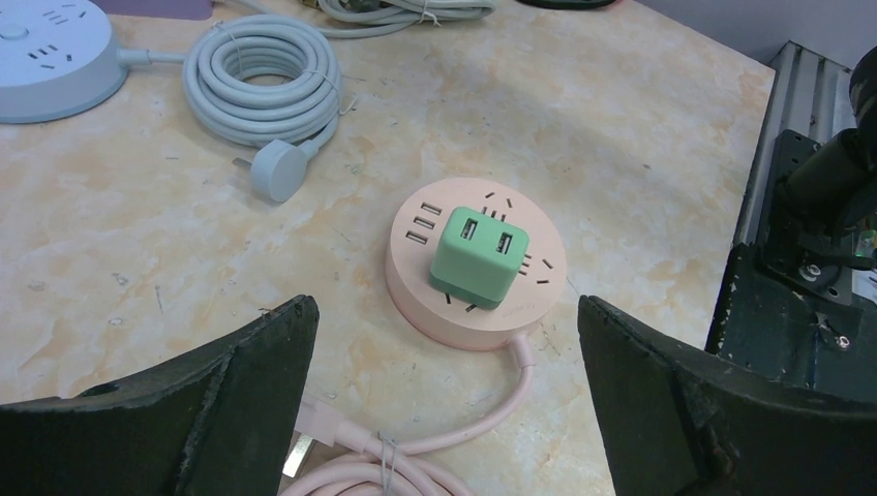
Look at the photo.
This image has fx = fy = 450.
(1) how much further does the gripper need to advance to be level with the green plug
(Unit: centimeters) Answer in a sentence.
Solution: The fingertips would draw even with the green plug after a forward move of 5.5 centimeters.
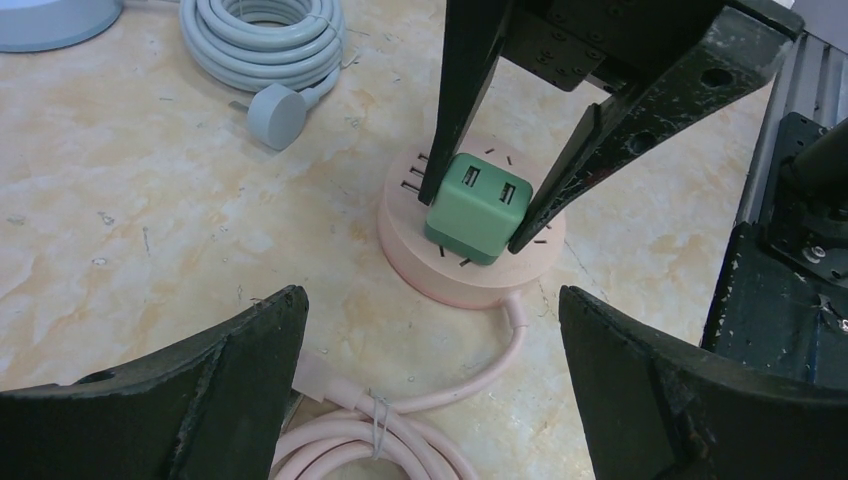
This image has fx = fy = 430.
(2) how much further does the gripper need to advance to be level with the green plug
(Unit: centimeters) Answer in a sentence.
Solution: The fingertips would draw even with the green plug after a forward move of 5.3 centimeters.
